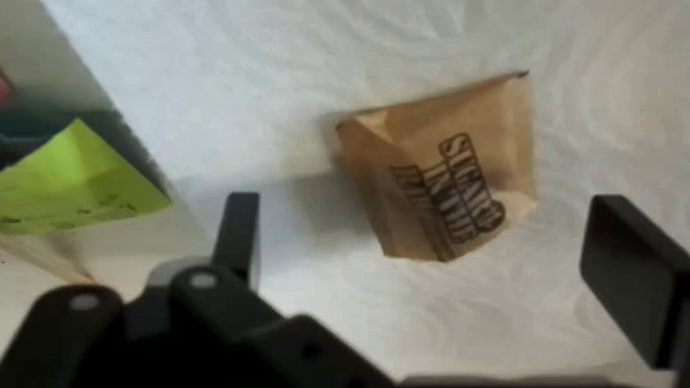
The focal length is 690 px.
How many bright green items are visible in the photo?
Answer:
There is one bright green item visible.
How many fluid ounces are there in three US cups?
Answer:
There are 24 US fluid ounces in three US cups.
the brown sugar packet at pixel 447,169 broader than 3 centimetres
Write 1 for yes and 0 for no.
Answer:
1
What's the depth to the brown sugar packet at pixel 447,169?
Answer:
Estimated at 16.3 centimetres.
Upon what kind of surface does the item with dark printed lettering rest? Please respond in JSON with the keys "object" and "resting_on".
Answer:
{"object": "brown paper packet", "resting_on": "whitish surface"}
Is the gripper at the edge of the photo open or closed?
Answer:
The gripper is open.
